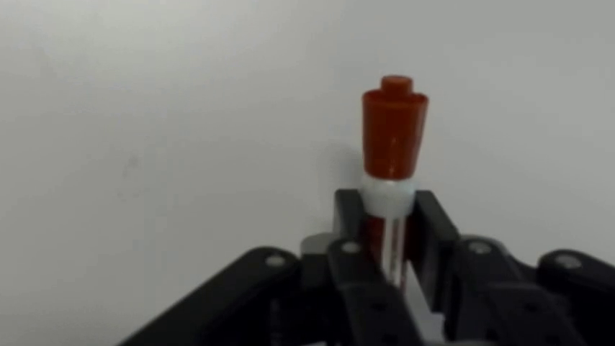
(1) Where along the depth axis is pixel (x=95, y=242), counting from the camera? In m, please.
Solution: approximately 0.174 metres
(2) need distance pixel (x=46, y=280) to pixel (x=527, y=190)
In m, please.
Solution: approximately 0.184 metres
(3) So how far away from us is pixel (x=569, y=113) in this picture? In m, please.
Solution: approximately 0.225 metres
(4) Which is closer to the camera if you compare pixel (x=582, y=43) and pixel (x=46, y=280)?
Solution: pixel (x=46, y=280)
